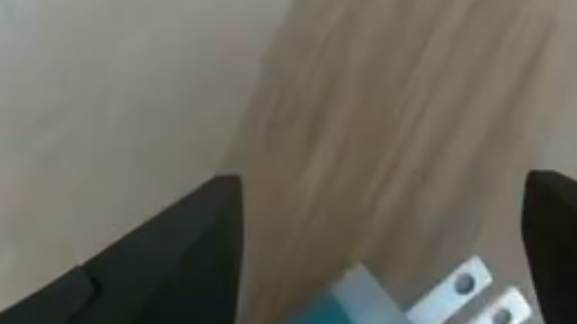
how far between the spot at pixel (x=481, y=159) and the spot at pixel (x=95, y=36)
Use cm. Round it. 7 cm
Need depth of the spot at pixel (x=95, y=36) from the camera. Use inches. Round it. 5 in
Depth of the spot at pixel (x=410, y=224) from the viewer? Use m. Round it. 0.14 m
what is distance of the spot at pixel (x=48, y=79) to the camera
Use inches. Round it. 5 in
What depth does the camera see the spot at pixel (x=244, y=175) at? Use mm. 127 mm
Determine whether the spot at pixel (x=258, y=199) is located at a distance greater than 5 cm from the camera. Yes
